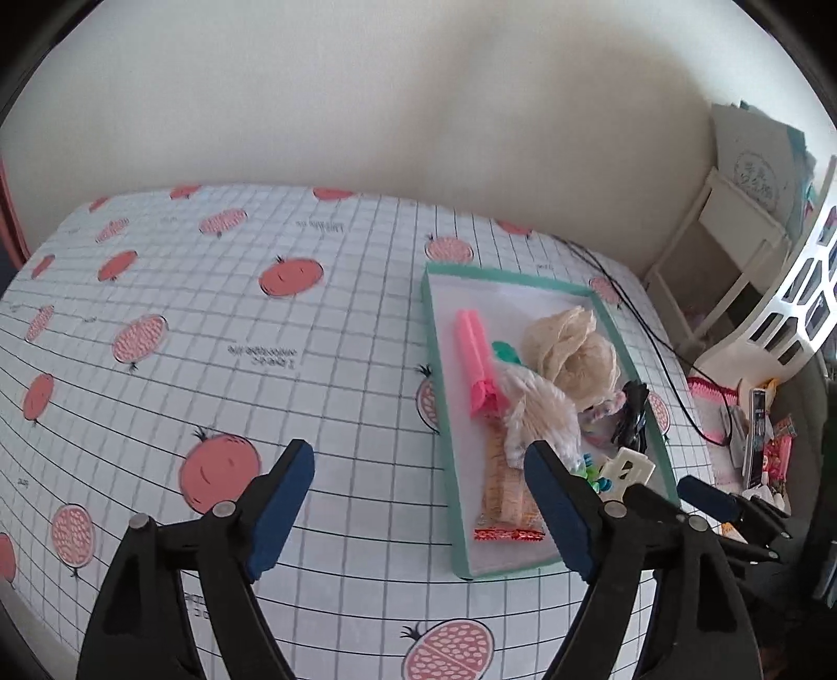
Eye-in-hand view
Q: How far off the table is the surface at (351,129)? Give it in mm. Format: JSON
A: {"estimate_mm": 93}
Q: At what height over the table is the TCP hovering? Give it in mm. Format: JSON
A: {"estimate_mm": 108}
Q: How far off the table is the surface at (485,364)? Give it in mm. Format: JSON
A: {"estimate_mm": 26}
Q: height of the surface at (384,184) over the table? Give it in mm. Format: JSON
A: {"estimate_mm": 0}
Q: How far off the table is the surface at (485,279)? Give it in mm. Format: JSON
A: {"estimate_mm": 18}
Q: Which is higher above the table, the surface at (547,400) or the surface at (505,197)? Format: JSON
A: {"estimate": "surface at (547,400)"}
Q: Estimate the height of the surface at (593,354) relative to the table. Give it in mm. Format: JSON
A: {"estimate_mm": 61}
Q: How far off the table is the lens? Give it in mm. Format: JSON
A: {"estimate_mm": 232}
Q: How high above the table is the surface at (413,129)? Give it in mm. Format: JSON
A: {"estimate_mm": 108}
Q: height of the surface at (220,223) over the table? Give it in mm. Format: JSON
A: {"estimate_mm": 0}
